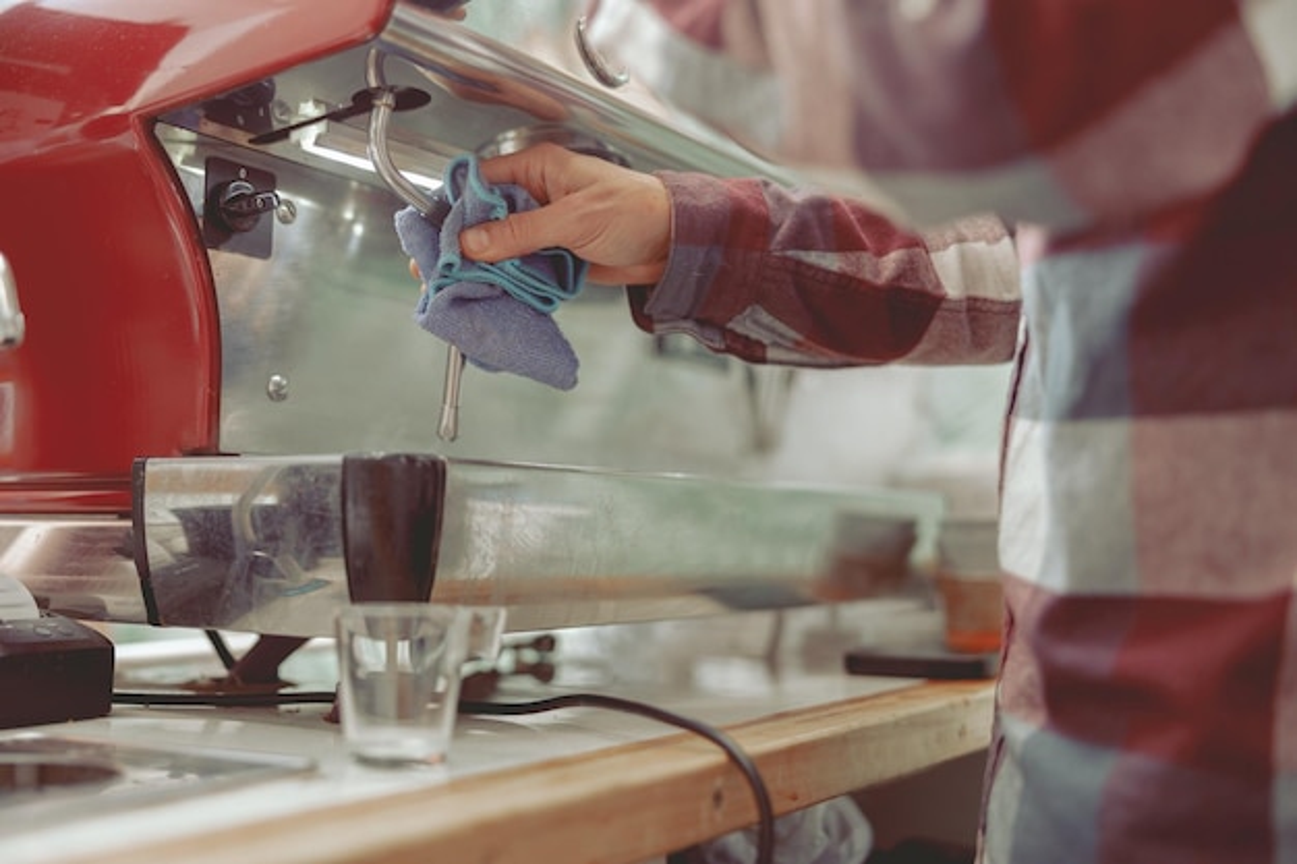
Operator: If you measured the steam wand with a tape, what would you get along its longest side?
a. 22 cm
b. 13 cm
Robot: a. 22 cm
